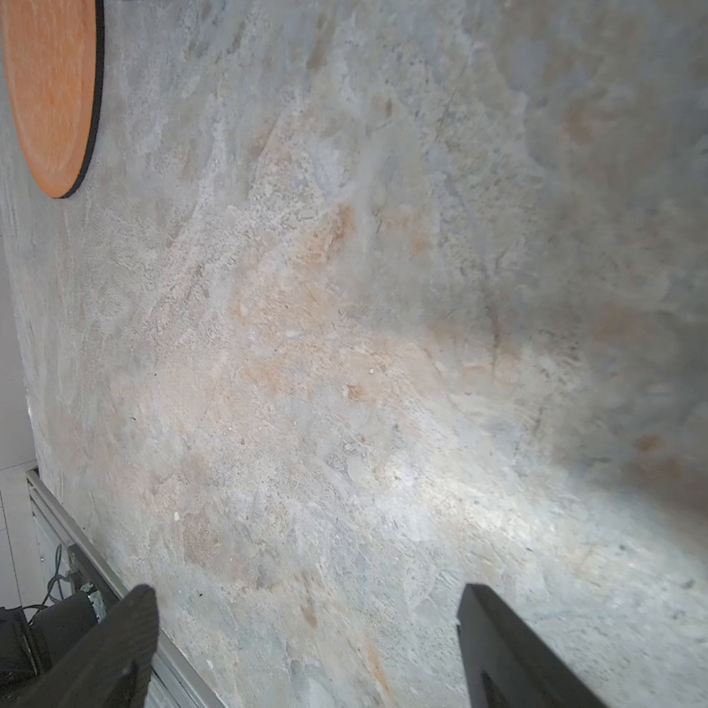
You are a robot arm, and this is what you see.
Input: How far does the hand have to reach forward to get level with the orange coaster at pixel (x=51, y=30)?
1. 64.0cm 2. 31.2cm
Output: 2. 31.2cm
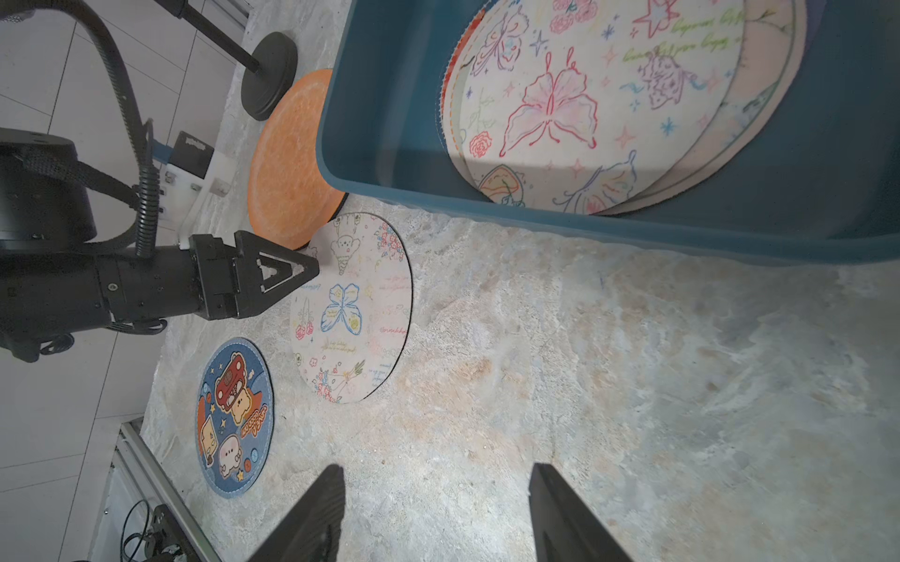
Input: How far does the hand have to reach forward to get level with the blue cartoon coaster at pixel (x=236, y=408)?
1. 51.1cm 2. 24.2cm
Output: 2. 24.2cm
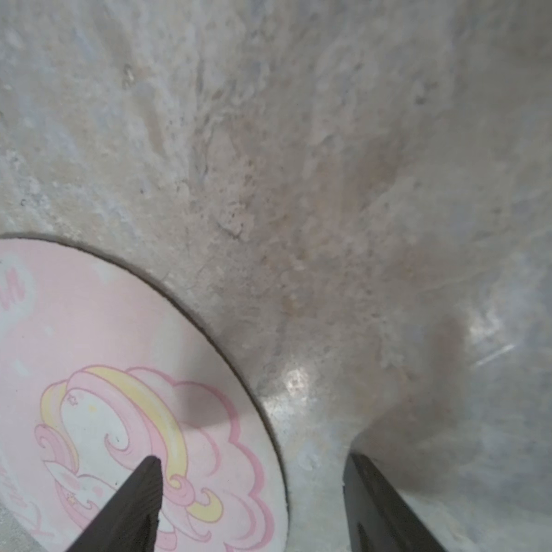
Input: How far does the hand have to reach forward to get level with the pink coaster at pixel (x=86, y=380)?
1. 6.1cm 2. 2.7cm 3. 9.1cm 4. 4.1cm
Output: 2. 2.7cm
